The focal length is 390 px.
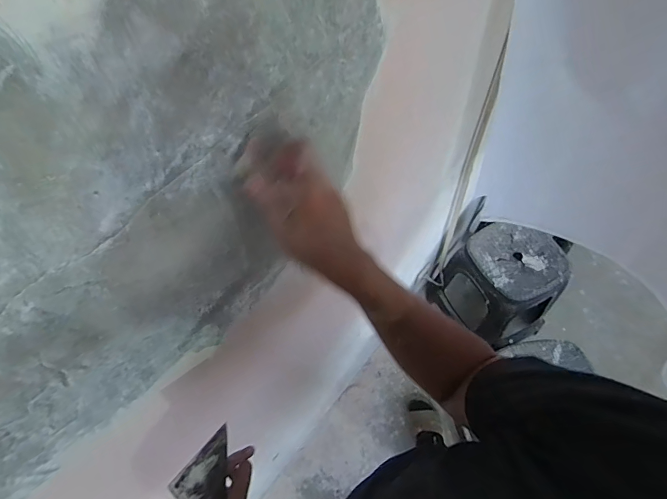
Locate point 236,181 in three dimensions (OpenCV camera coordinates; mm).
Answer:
(-91, -64, 355)

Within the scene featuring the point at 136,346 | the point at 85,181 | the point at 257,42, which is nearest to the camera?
the point at 85,181

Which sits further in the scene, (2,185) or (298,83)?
(298,83)

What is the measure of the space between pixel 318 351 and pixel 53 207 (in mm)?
1304

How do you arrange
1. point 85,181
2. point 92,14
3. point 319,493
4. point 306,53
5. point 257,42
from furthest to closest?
1. point 319,493
2. point 306,53
3. point 257,42
4. point 85,181
5. point 92,14

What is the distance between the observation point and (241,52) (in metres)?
0.28

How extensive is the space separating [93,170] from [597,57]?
739 millimetres

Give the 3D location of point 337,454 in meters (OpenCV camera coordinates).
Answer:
(0.014, 0.782, 1.515)

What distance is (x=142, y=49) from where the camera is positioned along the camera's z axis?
0.23 m

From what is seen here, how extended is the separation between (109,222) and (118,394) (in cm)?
21.7

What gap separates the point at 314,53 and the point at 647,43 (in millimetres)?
519

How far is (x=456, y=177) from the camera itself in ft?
3.57

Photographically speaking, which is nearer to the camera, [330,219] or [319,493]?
[330,219]

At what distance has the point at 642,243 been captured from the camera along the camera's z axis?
786 mm

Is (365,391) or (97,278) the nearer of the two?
(97,278)

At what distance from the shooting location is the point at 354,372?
61.98 inches

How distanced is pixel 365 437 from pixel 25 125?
5.190 feet

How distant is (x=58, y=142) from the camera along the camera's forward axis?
0.22 meters

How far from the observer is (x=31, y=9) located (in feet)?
0.57

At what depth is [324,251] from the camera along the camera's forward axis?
14.98 inches

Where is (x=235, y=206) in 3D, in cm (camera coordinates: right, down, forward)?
(-9.7, -4.2, 37.7)

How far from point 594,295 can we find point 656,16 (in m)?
1.48

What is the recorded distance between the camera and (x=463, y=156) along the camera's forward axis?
3.352ft
